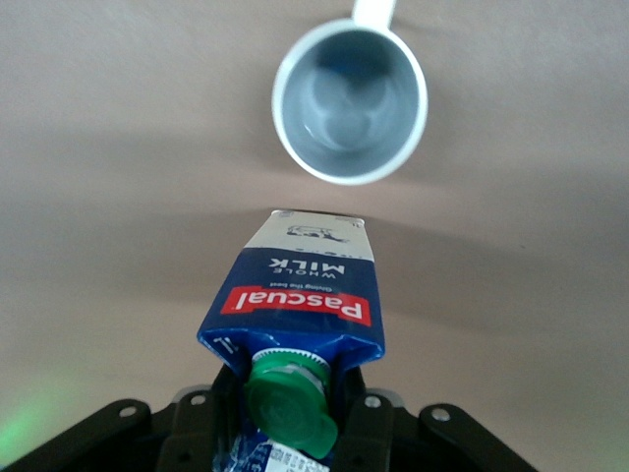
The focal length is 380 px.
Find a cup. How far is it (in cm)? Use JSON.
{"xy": [350, 103], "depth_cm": 28.6}
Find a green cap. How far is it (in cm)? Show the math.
Location: (289, 379)
Edges: (282, 349), (296, 448)
Span in pixels = √((296 - 282)² + (448 - 349)²) = 100 px
True span ≈ 3.2 cm
Depth = focal length · true span / span in pixels = 380 · 3.2 / 100 = 12.2 cm
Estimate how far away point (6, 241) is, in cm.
35.7
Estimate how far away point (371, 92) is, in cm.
28.1
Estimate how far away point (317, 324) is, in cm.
13.2
